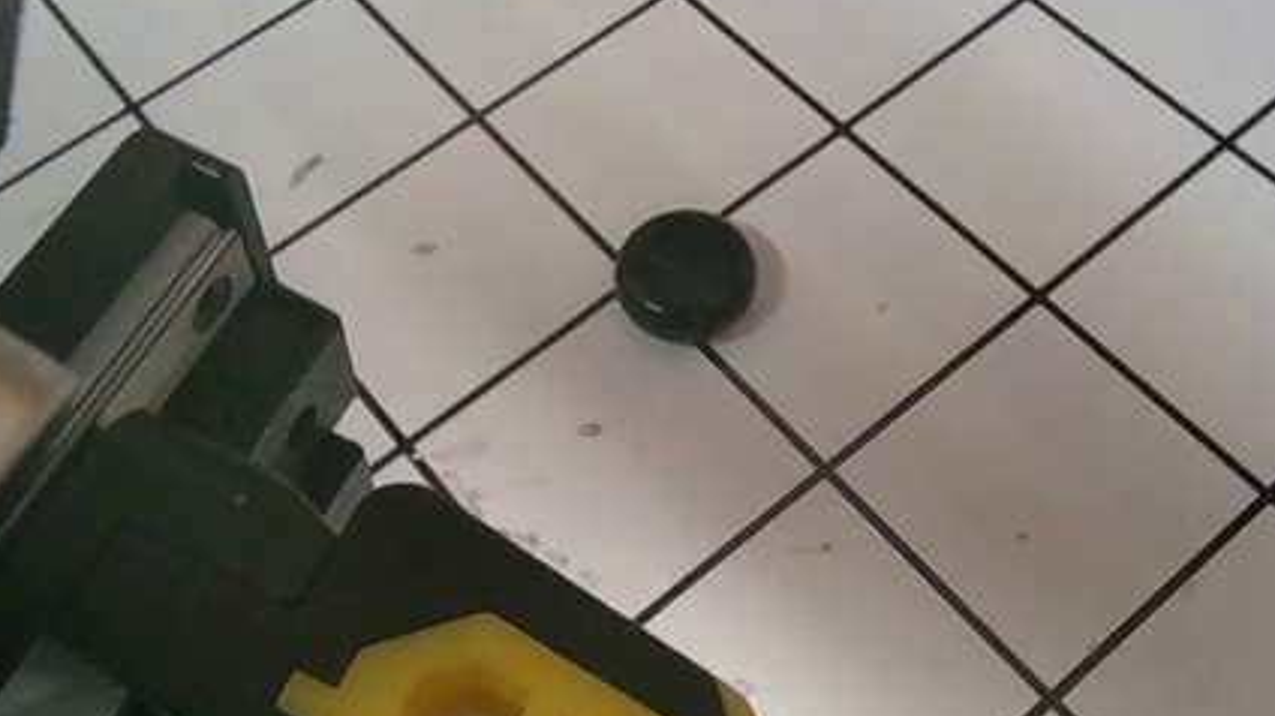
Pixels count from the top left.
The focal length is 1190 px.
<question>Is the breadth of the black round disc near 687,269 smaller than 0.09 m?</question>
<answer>yep</answer>
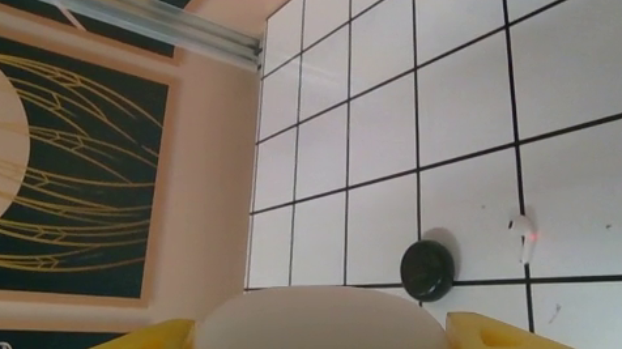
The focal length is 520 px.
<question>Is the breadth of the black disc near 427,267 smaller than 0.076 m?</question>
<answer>yep</answer>
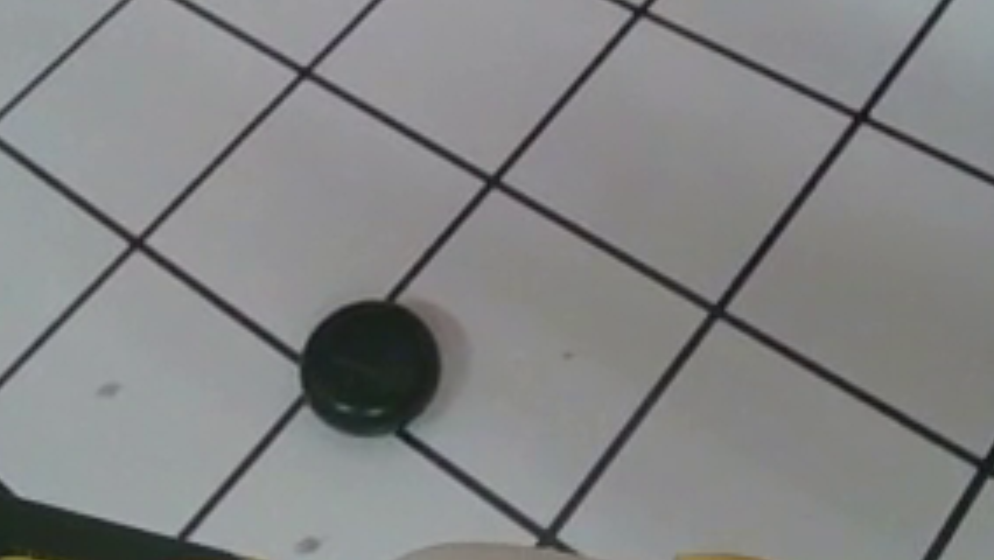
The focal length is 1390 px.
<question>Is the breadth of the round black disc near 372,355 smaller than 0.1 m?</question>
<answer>yep</answer>
